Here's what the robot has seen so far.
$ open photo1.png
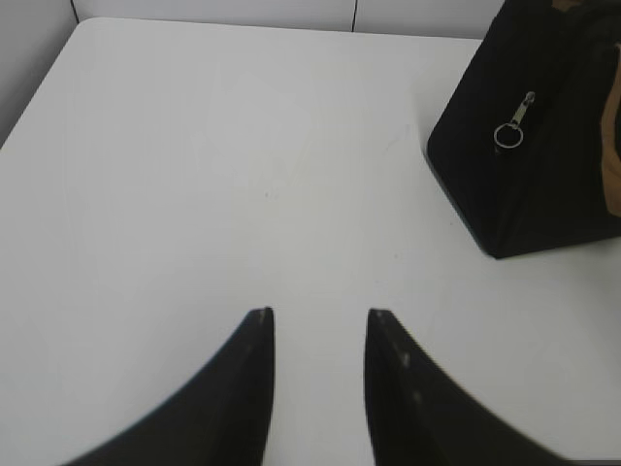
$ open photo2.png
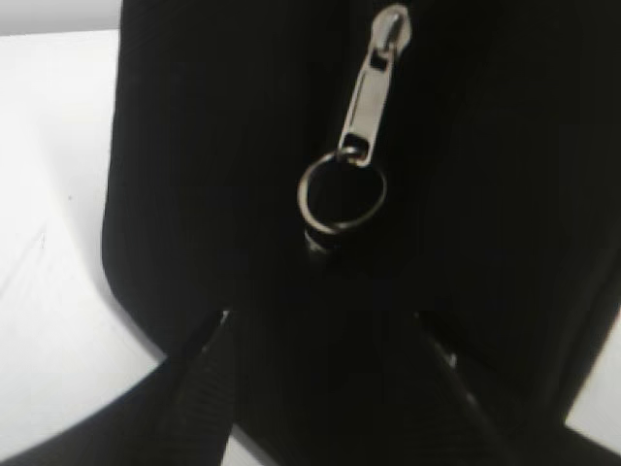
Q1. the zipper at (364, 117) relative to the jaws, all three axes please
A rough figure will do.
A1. right: 10 mm, up: 57 mm, forward: 17 mm

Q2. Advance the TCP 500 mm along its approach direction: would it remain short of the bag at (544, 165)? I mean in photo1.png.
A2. no

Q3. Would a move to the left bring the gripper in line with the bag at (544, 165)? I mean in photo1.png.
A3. no

